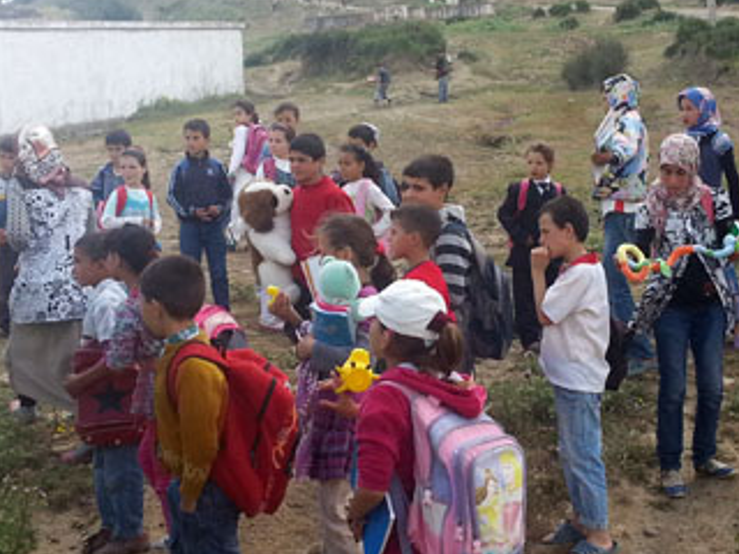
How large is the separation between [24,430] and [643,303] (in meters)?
4.03

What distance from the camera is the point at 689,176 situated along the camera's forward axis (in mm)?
5999

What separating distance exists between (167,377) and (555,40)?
32714 mm

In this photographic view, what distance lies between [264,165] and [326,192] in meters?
2.79

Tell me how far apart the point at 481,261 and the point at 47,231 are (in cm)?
260

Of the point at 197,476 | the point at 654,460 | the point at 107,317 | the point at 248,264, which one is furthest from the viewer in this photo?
the point at 248,264

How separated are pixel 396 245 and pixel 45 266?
2550mm

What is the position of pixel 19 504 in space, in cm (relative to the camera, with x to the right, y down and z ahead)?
(-186, 121, 609)

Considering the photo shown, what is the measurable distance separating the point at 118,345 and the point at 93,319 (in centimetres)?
52

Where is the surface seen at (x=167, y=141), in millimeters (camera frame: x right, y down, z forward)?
(-4182, -2807, 23630)

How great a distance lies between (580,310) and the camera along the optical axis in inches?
201

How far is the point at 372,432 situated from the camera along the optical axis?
343cm

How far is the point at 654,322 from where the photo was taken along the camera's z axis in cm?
586

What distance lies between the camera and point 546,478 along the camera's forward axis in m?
6.38

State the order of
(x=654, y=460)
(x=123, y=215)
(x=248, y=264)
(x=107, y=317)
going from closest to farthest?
(x=107, y=317) < (x=654, y=460) < (x=123, y=215) < (x=248, y=264)

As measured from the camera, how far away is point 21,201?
670cm

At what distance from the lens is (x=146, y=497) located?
6.60 metres

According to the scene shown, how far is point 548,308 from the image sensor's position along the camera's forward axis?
5113 mm

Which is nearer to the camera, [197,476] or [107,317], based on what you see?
[197,476]

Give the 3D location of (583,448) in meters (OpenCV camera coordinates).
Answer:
(1.02, 0.82, 5.33)

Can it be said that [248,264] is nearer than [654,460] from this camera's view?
No

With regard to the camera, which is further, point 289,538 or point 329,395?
point 289,538

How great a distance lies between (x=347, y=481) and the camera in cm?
464
